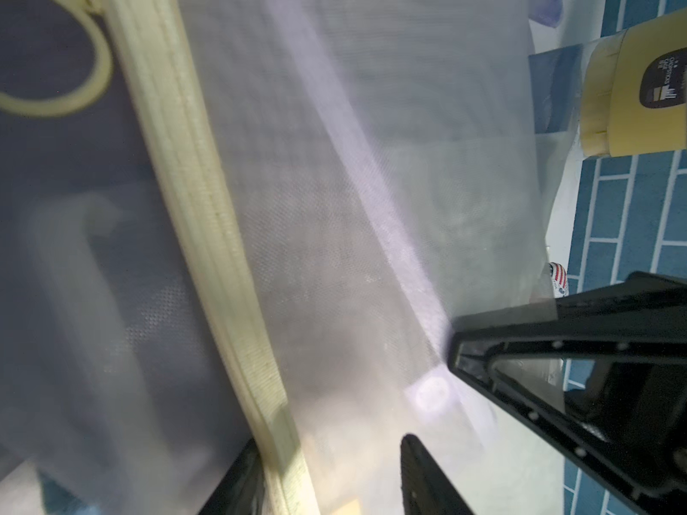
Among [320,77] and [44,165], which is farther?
[320,77]

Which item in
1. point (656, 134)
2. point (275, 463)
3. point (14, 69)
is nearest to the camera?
point (14, 69)

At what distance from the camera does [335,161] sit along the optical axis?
0.097 m

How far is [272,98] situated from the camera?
0.283ft

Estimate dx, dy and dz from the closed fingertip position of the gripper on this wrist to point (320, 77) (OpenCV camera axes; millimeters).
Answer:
(-5, -108, 1)

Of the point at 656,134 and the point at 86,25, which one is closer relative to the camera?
the point at 86,25

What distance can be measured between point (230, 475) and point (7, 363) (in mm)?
65

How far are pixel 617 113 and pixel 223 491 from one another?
405 millimetres

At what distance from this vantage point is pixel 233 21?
80 millimetres

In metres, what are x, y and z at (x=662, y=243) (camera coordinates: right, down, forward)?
(0.476, -0.019, 0.444)

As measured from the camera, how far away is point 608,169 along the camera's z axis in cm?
47.5

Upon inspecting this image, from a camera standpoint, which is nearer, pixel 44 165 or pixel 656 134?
pixel 44 165

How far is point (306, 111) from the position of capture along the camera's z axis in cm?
9.2

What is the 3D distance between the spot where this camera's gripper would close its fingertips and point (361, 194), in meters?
0.076

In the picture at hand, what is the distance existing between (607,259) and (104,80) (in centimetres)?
65.4

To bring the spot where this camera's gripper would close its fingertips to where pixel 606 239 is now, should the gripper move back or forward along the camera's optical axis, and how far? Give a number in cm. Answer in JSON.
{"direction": "forward", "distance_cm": 39.7}

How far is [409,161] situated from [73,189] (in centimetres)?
10.3

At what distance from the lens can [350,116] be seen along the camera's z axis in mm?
99

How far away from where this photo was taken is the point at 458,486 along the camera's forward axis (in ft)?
0.561

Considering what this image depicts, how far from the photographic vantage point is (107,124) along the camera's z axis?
7.5 centimetres

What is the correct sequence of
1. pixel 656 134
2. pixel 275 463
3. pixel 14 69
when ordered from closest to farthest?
pixel 14 69, pixel 275 463, pixel 656 134

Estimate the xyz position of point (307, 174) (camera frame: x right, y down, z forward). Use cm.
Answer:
(-1.2, -2.5, 9.3)

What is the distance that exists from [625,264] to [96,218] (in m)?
0.658

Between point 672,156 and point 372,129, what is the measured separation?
0.559 metres

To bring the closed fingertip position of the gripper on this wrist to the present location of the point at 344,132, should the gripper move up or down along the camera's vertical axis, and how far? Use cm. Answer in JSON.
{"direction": "up", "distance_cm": 9.4}

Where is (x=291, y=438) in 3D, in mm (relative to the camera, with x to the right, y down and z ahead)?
(-18, 58, 96)

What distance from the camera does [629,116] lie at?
0.921 feet
